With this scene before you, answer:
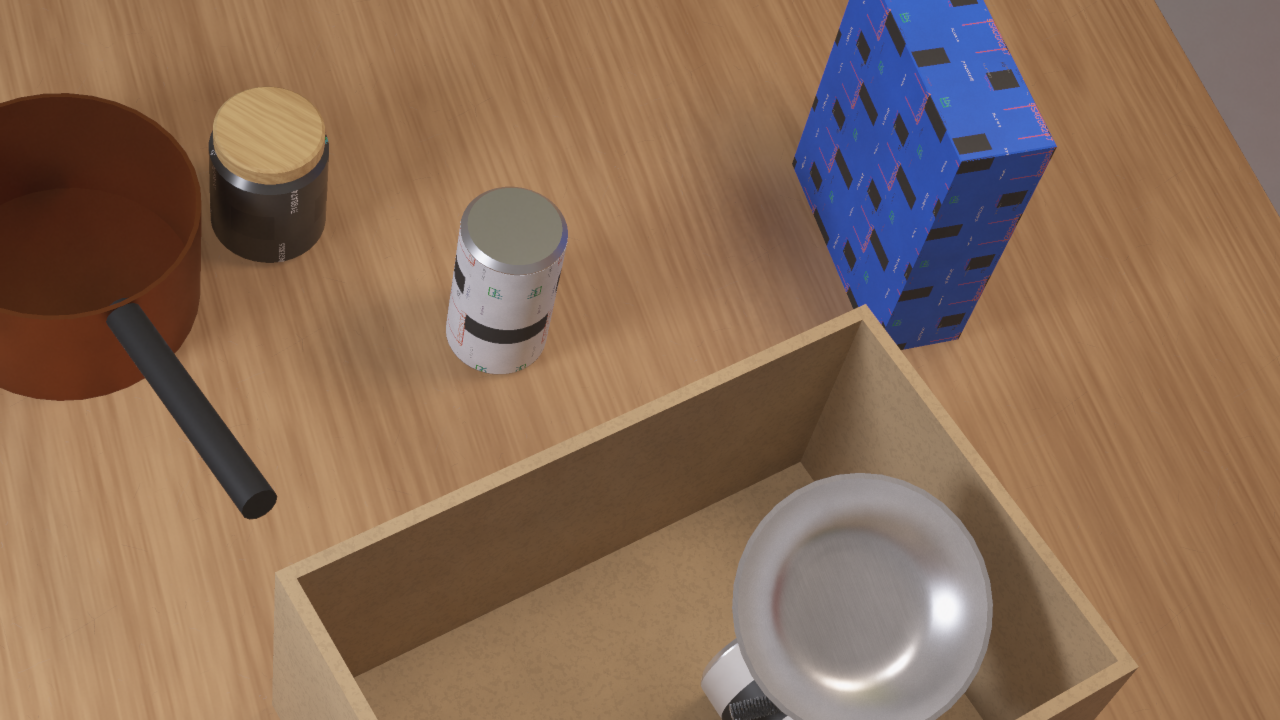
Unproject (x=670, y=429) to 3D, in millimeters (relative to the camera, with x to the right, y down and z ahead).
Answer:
(17, 40, 1201)

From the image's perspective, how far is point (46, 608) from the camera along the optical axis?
1.236m

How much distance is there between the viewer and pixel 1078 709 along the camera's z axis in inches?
44.70

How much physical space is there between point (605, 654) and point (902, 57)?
1.335ft

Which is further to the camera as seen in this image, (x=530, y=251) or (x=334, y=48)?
(x=334, y=48)

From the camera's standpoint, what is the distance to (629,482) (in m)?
1.232

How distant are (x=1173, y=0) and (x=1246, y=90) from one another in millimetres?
155

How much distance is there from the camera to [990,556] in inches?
47.48

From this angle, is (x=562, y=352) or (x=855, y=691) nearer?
(x=855, y=691)

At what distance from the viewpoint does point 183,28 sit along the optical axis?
1.485 meters

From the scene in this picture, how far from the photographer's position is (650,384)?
1.385 m

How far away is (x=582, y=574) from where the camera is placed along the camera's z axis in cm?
129.9

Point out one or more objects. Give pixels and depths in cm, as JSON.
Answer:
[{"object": "box", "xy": [920, 160], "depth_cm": 130.0}, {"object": "jar", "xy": [268, 174], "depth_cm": 130.9}]

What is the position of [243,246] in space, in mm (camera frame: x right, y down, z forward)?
(-257, -74, 1371)

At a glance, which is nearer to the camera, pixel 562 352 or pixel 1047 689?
pixel 1047 689

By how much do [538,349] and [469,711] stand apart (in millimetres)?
250

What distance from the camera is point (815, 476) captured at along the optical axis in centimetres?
135.6

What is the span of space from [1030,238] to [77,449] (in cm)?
67.0
